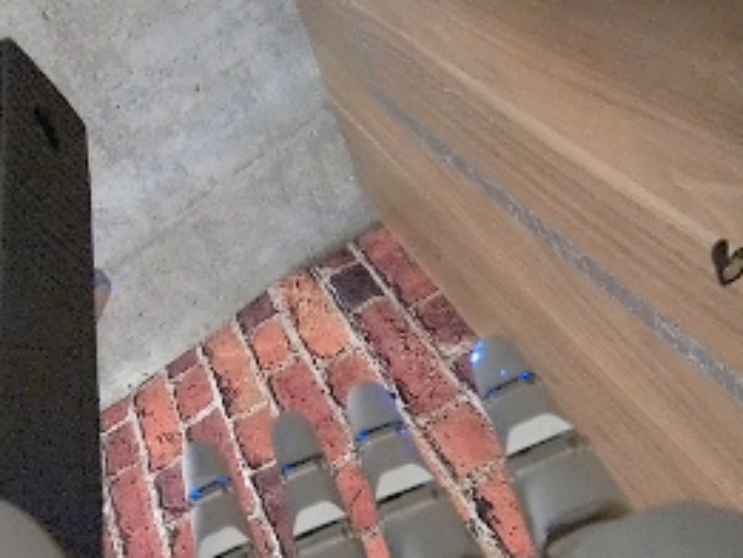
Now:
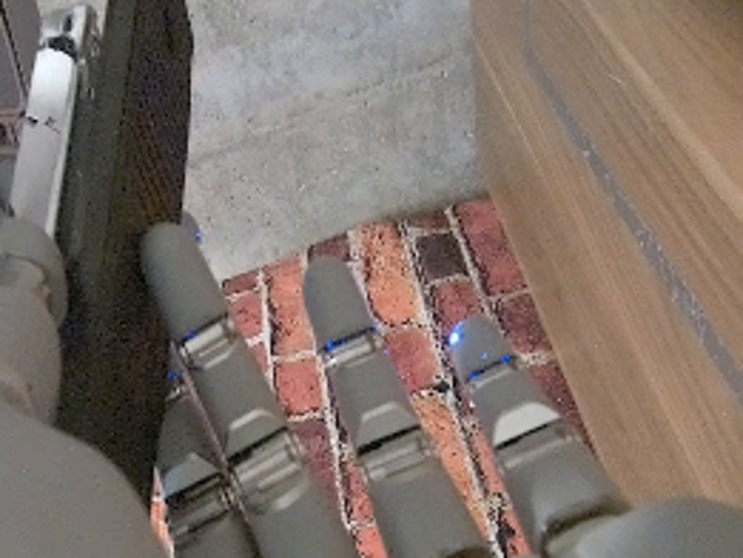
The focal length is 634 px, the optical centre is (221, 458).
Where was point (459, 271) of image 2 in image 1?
[376, 293]
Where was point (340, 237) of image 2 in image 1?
[262, 296]
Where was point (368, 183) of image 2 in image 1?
[274, 243]
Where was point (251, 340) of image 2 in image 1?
[205, 410]
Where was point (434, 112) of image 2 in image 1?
[314, 167]
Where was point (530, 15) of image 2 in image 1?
[370, 64]
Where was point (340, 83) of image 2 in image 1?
[226, 166]
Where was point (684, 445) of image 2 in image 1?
[606, 370]
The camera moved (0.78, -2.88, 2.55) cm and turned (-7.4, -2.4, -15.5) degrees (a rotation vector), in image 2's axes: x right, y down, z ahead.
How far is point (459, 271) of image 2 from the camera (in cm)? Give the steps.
Same point in image 1: (376, 293)
Lens distortion: small, but non-square pixels can throw off triangulation
Depth by eye ≈ 80.5 cm
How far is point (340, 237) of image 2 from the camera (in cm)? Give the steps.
Same point in image 1: (262, 296)
Lens distortion: small, but non-square pixels can throw off triangulation
Depth by eye ≈ 93.0 cm
